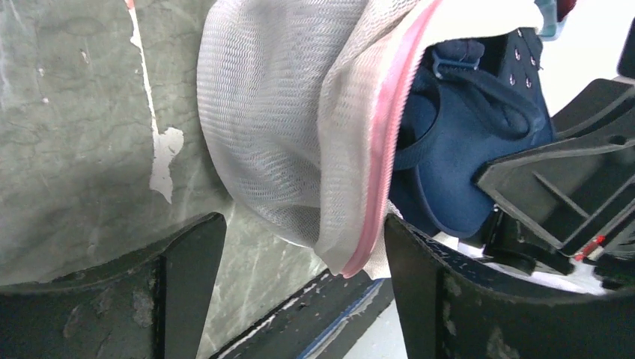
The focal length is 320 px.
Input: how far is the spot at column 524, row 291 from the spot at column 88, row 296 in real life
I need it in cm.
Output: 8.5
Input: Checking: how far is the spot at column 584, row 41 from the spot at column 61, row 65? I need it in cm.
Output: 68.7
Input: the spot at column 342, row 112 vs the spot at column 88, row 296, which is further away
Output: spot at column 342, row 112
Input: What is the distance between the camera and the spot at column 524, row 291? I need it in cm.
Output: 6.4
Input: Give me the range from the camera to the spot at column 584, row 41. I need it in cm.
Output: 51.7
